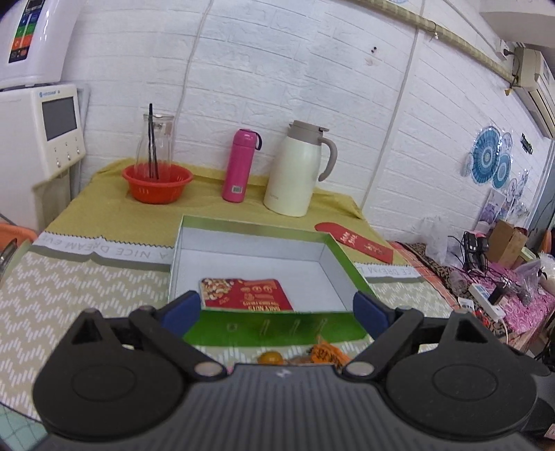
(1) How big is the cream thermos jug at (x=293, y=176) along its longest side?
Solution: around 259 millimetres
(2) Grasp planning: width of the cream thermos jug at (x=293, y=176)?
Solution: around 147 millimetres
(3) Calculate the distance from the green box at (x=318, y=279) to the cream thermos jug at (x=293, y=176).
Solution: around 314 millimetres
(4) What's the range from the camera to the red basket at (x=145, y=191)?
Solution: around 527 millimetres
